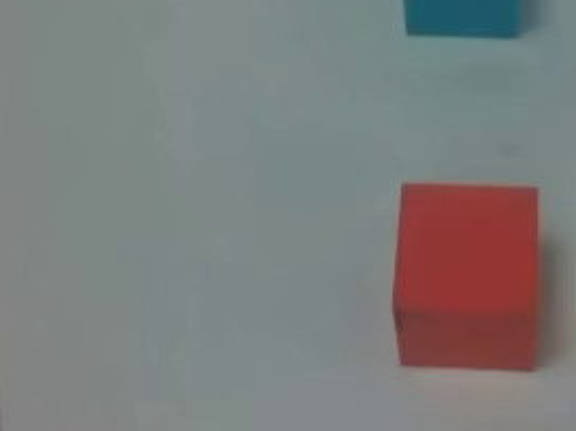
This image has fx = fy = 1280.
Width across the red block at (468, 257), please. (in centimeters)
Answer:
The red block at (468, 257): about 4.0 centimeters.
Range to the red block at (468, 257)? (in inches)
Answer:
It's about 14.2 inches away.
